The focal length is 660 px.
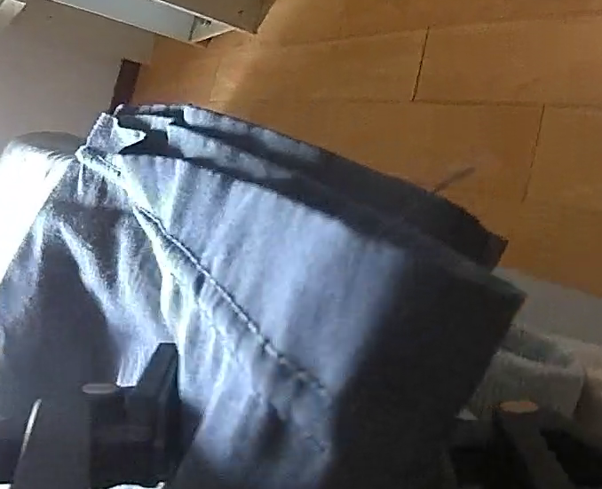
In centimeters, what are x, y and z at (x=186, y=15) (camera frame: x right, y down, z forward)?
(-27.9, -57.0, 156.5)

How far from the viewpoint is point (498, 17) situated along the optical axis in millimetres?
896

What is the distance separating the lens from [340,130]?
3.831 feet

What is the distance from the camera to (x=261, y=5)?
4.959 ft

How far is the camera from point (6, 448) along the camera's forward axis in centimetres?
8.1

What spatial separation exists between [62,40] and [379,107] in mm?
1376

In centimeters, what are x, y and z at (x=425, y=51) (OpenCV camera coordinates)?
(20.3, -30.5, 101.6)

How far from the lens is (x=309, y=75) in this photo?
4.205 feet

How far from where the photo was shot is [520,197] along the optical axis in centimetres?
82.5

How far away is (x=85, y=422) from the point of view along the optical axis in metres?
0.086

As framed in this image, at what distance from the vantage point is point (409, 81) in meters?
1.039

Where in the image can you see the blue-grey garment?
(265,330)
